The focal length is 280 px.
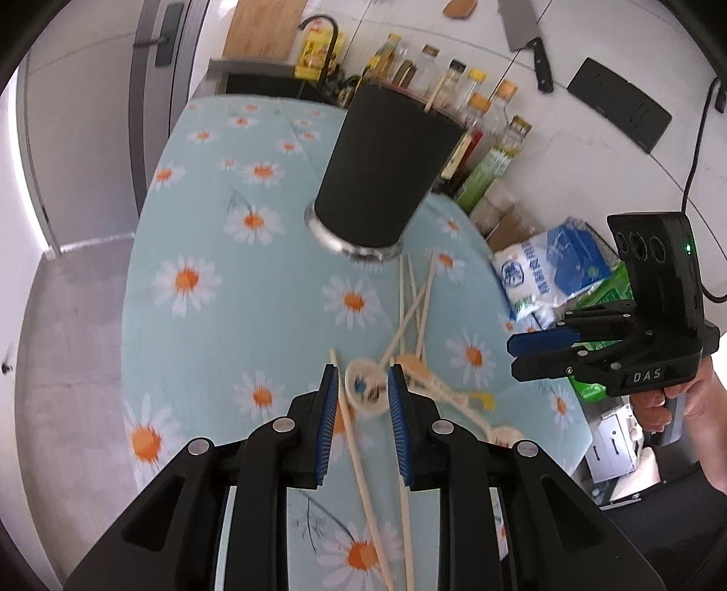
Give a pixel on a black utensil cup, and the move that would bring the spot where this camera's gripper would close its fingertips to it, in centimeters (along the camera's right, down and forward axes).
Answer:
(381, 167), offset (1.4, -14.7, 8.3)

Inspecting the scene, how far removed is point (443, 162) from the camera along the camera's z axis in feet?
0.717

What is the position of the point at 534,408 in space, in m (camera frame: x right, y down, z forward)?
(0.189, 0.117, 0.257)

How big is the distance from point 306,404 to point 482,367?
222 millimetres

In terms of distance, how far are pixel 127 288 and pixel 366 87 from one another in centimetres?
25.6

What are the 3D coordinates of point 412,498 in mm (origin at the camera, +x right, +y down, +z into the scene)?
(34, 140, 165)

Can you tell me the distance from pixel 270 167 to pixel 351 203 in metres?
0.173

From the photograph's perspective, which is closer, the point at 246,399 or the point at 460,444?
the point at 460,444

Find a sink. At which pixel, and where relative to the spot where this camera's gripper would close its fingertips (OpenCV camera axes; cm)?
[272,84], offset (-34.2, -84.4, 62.8)

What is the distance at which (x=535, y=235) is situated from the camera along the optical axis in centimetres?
34.7

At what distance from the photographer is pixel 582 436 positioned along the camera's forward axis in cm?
25.8

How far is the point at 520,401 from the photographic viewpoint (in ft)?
0.837

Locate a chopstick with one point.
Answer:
[357,460]

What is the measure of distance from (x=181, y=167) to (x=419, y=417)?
15.04 inches

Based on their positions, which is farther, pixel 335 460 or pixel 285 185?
pixel 285 185

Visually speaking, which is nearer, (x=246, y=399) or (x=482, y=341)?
(x=246, y=399)

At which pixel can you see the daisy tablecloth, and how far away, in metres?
(204, 227), 0.236 metres

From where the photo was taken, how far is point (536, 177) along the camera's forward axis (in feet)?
1.224

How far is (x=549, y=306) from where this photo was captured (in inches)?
13.06

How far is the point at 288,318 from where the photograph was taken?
217mm

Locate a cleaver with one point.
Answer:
[527, 36]

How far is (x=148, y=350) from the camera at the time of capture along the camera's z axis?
155 millimetres
